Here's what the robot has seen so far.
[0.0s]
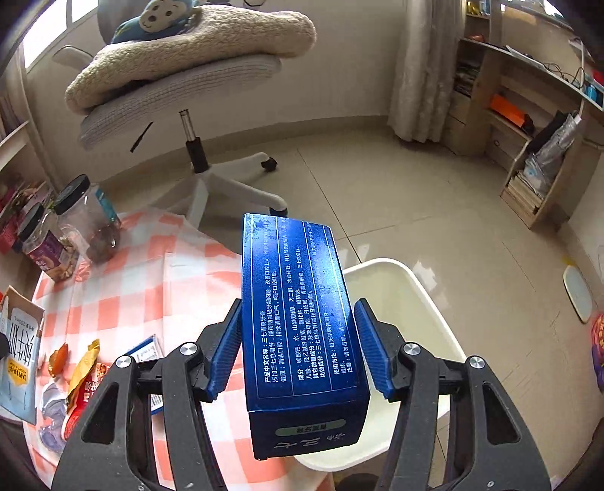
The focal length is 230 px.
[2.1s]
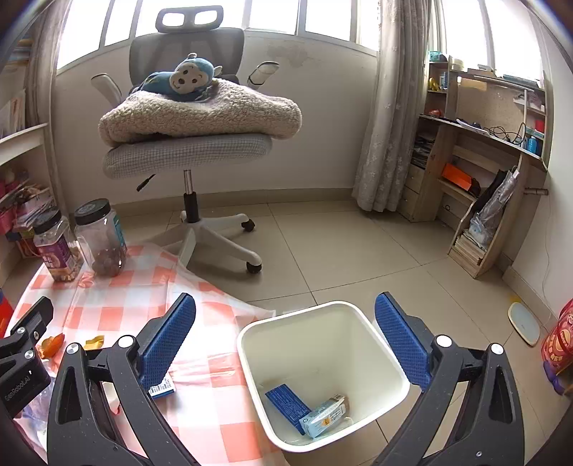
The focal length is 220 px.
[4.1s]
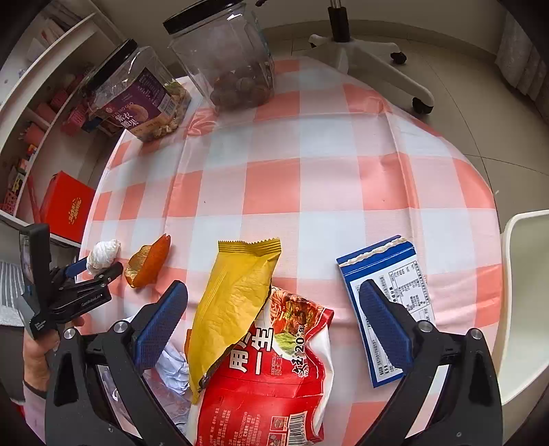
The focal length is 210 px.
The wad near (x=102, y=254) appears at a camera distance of 22 centimeters.
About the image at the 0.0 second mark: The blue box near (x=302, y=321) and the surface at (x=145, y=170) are 135 centimeters apart.
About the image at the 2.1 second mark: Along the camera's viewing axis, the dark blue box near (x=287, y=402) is 40 centimeters out.
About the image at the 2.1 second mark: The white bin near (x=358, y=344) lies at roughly 37 centimeters from the camera.
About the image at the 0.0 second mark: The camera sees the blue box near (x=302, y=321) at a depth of 10 centimeters.
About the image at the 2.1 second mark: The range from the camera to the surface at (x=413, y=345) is 7 centimeters.
